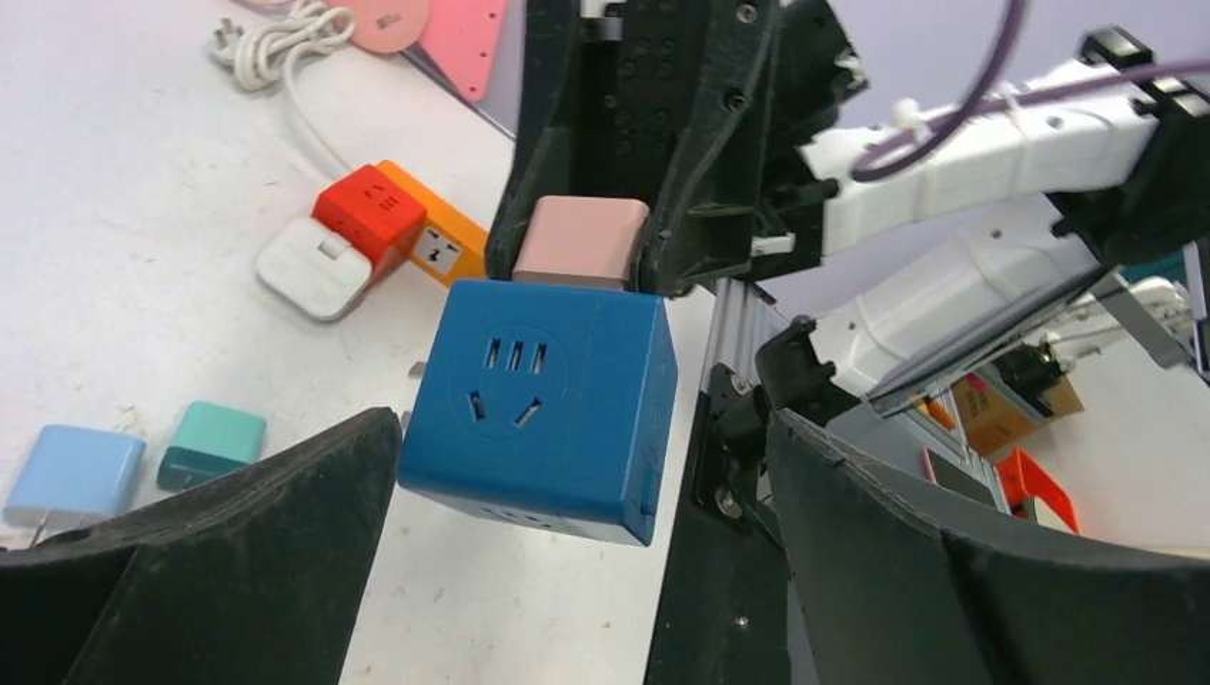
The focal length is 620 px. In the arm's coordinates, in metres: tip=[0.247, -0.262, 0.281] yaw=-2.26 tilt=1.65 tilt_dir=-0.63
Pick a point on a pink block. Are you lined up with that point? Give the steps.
Pink block: at (581, 234)
Going straight down, the gripper lands at: (580, 419)
Offset right in the picture ≈ -0.005 m
Offset up in the picture ≈ 0.070 m
Picture right, in the arm's axes = (cos(yaw), sin(yaw)) = (cos(-2.26), sin(-2.26)) = (-0.636, -0.772)
Picture up, in the arm's axes = (-sin(yaw), cos(yaw)) = (0.772, -0.636)
Move = offset right * picture right + offset up * picture up = -0.005 * (-0.636, -0.772) + 0.070 * (0.772, -0.636) = (0.057, -0.041) m
New position = tip + move = (0.247, -0.262) + (0.057, -0.041) = (0.304, -0.303) m
Length of the move = sqrt(0.057^2 + (-0.041)^2) = 0.070 m
Lined up (within 0.02 m)? 0.070 >= 0.02, so no
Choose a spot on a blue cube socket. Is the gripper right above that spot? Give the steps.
Blue cube socket: at (535, 441)
Going straight down, the gripper lands at: (580, 419)
Offset right in the picture ≈ -0.008 m
Offset up in the picture ≈ -0.007 m
Picture right, in the arm's axes = (cos(yaw), sin(yaw)) = (cos(-2.26), sin(-2.26)) = (-0.636, -0.772)
Picture up, in the arm's axes = (-sin(yaw), cos(yaw)) = (0.772, -0.636)
Move = offset right * picture right + offset up * picture up = -0.008 * (-0.636, -0.772) + (-0.007) * (0.772, -0.636) = (0.000, 0.011) m
New position = tip + move = (0.247, -0.262) + (0.000, 0.011) = (0.247, -0.251) m
Length of the move = sqrt(0.000^2 + 0.011^2) = 0.011 m
Lined up (within 0.02 m)? 0.011 < 0.02, so yes
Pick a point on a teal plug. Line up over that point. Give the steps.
Teal plug: at (220, 431)
Going straight down, the gripper lands at: (580, 419)
Offset right in the picture ≈ -0.086 m
Offset up in the picture ≈ 0.108 m
Picture right, in the arm's axes = (cos(yaw), sin(yaw)) = (cos(-2.26), sin(-2.26)) = (-0.636, -0.772)
Picture up, in the arm's axes = (-sin(yaw), cos(yaw)) = (0.772, -0.636)
Move = offset right * picture right + offset up * picture up = -0.086 * (-0.636, -0.772) + 0.108 * (0.772, -0.636) = (0.138, -0.002) m
New position = tip + move = (0.247, -0.262) + (0.138, -0.002) = (0.385, -0.264) m
Length of the move = sqrt(0.138^2 + (-0.002)^2) = 0.138 m
Lined up already (within 0.02 m)? 0.138 >= 0.02, so no
